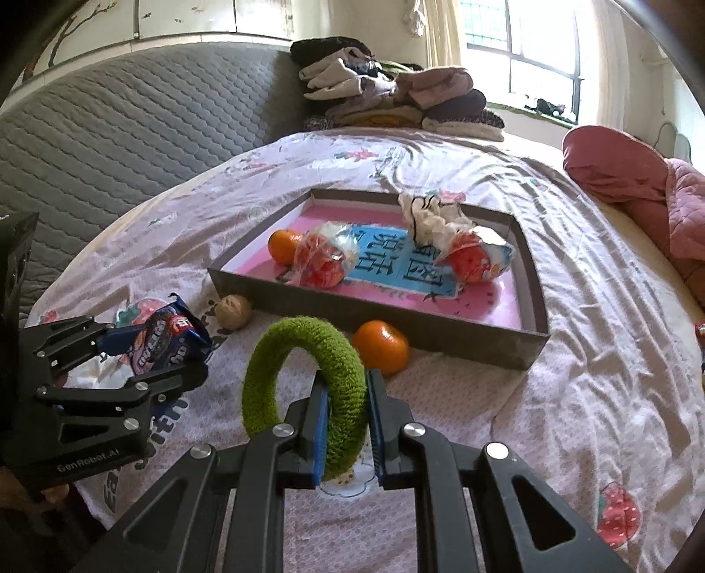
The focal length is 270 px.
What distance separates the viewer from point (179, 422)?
16.1 centimetres

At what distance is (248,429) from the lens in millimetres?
122

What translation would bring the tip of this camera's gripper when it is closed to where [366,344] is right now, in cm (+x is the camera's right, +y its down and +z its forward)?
(1.0, -1.3, 4.3)

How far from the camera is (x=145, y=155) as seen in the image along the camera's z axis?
534 mm

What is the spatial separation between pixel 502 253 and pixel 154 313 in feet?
0.92

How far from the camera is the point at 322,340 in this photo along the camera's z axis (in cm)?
11.6

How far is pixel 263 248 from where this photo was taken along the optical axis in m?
0.32

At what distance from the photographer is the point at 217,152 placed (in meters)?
0.78

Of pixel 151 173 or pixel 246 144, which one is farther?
pixel 246 144

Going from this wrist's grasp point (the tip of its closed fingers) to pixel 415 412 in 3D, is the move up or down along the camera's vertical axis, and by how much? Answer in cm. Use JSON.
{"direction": "down", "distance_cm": 2.9}

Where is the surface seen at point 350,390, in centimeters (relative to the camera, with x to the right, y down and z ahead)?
(0.0, 3.2, 10.3)

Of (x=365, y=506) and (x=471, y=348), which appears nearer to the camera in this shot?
(x=365, y=506)

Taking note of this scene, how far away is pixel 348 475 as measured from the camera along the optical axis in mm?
133

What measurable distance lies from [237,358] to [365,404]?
134 millimetres

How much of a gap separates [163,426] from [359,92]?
1.38 m

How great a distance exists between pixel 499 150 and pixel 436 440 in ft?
2.90

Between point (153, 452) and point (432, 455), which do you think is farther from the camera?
point (153, 452)

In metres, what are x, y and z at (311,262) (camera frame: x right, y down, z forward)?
(-0.031, -0.038, 0.216)

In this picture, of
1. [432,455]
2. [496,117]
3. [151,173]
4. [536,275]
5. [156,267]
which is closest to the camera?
[432,455]

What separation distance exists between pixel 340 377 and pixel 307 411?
0.075 feet

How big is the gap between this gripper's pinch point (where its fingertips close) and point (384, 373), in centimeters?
5.0

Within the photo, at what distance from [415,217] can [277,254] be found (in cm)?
14.6

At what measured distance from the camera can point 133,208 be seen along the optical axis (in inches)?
21.17

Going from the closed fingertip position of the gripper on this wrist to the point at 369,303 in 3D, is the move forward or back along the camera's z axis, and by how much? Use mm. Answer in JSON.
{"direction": "forward", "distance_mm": 57}

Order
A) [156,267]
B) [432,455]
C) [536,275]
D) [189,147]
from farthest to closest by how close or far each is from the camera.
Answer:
[189,147], [156,267], [536,275], [432,455]

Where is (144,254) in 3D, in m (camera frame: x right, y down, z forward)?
(-0.330, -0.087, 0.338)

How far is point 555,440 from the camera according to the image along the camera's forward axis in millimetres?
123
